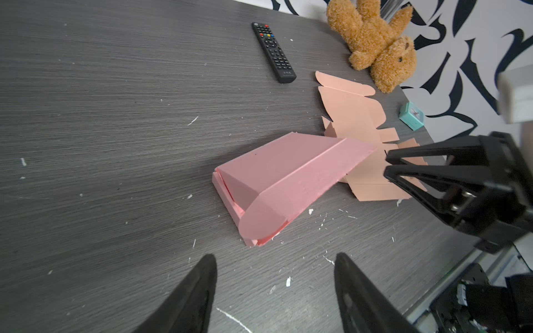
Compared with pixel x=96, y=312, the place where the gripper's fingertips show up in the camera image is higher.
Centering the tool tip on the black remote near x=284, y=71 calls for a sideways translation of 29 millimetres right.
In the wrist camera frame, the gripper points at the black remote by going up.
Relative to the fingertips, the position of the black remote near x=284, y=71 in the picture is higher.
